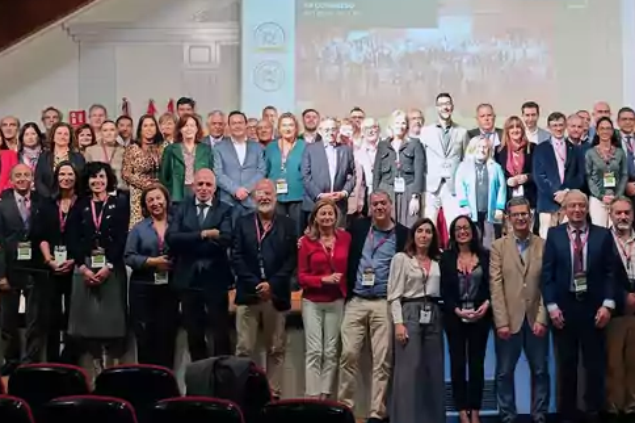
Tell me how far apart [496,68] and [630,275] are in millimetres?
4817

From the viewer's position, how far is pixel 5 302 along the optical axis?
22.4ft

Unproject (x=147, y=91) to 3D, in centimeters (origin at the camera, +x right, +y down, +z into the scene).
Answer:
(-172, -123, 1105)

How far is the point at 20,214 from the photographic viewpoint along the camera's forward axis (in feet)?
22.5

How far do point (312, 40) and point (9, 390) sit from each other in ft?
22.3

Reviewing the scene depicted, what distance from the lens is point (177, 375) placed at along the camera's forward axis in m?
6.69

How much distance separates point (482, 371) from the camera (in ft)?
20.4

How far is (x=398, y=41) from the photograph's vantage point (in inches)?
417

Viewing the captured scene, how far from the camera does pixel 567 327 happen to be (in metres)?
6.00

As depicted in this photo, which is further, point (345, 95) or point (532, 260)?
point (345, 95)

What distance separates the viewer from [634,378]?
6.20 meters

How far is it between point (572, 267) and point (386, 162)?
9.19 ft

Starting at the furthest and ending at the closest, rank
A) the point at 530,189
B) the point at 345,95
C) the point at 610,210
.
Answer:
the point at 345,95 → the point at 530,189 → the point at 610,210

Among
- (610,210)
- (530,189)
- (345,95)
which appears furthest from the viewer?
(345,95)

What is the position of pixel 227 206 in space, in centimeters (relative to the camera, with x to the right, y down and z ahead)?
(-53, -3, 643)

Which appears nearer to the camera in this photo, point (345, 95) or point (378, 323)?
point (378, 323)

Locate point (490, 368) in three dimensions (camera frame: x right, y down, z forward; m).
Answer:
(1.09, 0.99, 6.60)

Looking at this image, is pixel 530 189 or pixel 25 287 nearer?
pixel 25 287

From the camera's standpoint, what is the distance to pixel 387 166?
848 cm

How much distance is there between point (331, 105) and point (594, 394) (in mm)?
5349

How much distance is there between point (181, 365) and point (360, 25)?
5.09 m

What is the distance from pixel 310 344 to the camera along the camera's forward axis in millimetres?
6284

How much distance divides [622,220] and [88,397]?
11.4 feet
